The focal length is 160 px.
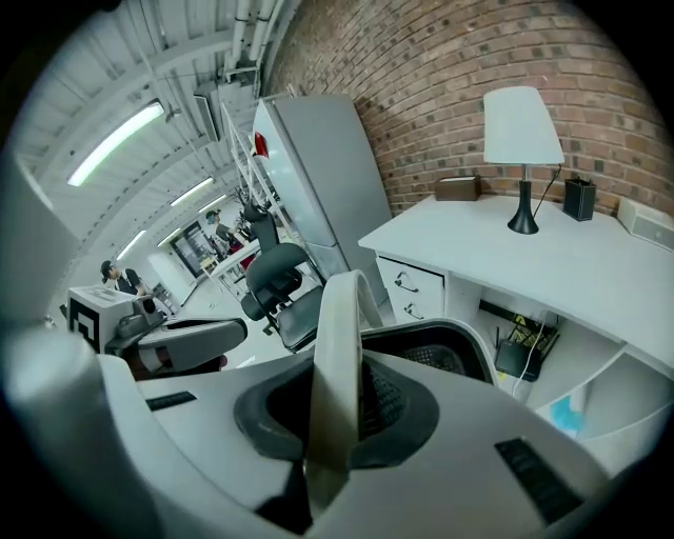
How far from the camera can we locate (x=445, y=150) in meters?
0.587

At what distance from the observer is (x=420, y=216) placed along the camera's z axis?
625 millimetres

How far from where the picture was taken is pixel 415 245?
0.461 metres

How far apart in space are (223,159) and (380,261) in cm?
455.8

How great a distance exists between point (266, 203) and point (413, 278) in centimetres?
162.5

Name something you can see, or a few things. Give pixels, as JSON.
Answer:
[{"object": "handle", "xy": [337, 358]}]

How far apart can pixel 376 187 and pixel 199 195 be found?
503.6cm

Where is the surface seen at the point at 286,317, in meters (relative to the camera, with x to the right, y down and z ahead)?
(-0.344, 0.299, 0.981)

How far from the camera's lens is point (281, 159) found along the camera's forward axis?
0.705 metres

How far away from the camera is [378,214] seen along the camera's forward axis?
102.9 centimetres

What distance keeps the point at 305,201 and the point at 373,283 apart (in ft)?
2.433

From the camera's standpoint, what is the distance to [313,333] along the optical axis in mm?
801

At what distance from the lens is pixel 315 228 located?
0.935 m

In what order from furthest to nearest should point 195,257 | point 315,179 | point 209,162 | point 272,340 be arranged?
point 195,257
point 209,162
point 272,340
point 315,179

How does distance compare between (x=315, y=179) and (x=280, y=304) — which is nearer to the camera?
(x=315, y=179)

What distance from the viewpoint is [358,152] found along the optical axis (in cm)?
82.1

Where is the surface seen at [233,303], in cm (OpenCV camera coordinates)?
(-192.4, 58.1, 252.1)

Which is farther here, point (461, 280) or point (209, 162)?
point (209, 162)
